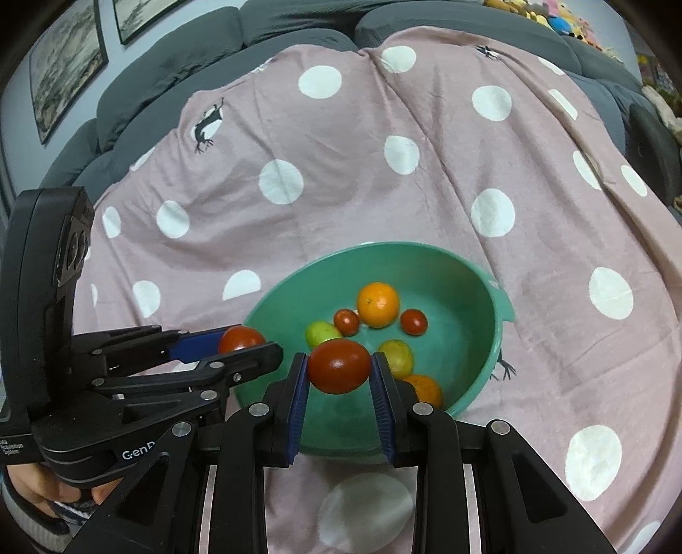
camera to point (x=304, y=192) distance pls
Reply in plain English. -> It's roughly 37.7 cm from the lens.
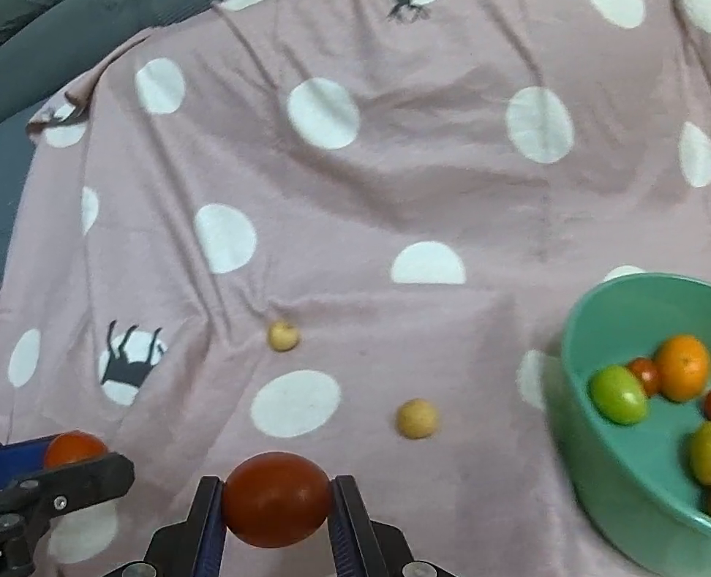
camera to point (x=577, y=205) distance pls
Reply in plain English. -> It's roughly 39.9 cm from the lens.
